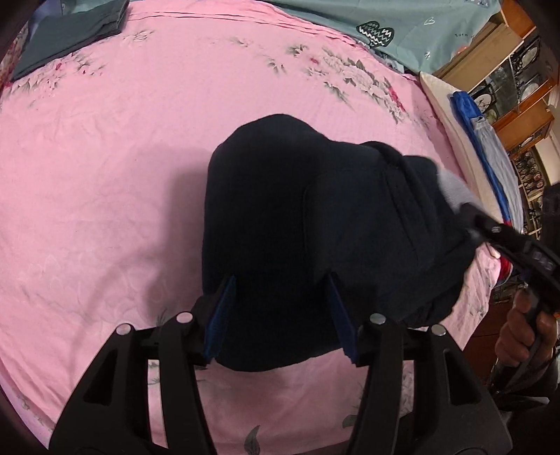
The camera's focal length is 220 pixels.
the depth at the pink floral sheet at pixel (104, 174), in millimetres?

136 millimetres

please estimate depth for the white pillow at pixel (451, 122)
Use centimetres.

46.4 centimetres

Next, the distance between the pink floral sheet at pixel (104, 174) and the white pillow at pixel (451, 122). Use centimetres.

81.8 centimetres

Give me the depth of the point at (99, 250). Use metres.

0.119 metres

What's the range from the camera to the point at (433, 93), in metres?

0.500 metres

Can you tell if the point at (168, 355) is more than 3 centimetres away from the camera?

yep

